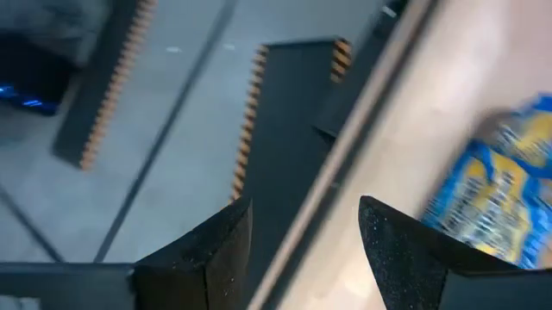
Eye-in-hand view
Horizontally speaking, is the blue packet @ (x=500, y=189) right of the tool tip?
Yes.
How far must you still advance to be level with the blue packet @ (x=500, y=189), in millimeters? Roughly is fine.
Approx. 133 millimetres.
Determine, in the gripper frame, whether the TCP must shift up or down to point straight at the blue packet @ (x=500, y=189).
Down.
